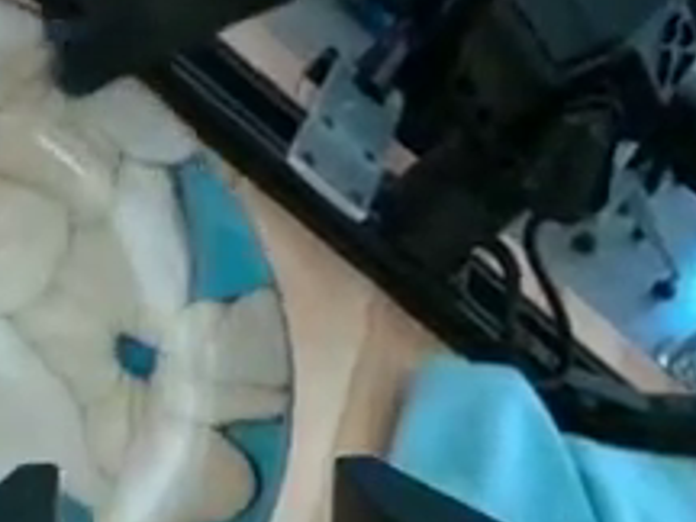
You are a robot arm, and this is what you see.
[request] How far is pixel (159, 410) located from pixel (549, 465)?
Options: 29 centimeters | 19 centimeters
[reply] 19 centimeters
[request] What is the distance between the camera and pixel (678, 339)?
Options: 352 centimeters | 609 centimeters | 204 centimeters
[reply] 352 centimeters
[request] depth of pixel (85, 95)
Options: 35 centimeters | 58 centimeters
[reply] 35 centimeters
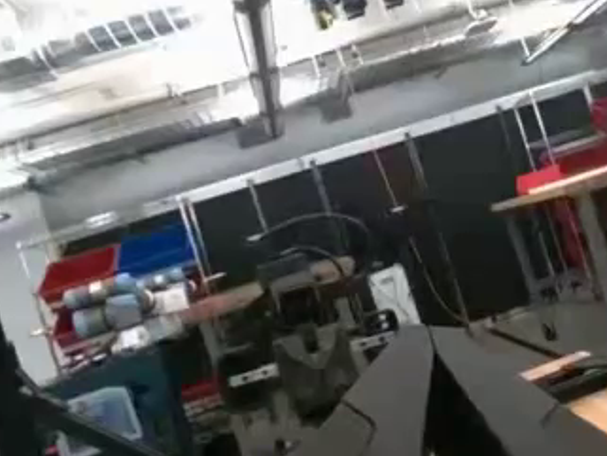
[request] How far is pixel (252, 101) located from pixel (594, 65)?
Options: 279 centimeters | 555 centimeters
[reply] 279 centimeters
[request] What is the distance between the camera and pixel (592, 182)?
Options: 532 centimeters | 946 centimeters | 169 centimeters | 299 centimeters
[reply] 299 centimeters
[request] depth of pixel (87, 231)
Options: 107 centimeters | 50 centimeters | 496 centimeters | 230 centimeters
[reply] 496 centimeters
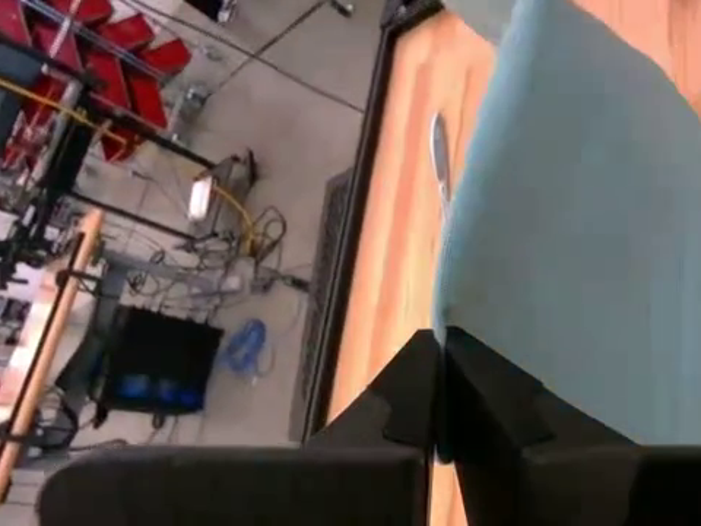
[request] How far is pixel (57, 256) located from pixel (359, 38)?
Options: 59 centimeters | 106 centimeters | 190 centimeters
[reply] 190 centimeters
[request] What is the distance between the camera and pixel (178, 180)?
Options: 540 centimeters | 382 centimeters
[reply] 382 centimeters
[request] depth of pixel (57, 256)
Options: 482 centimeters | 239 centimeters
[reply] 239 centimeters
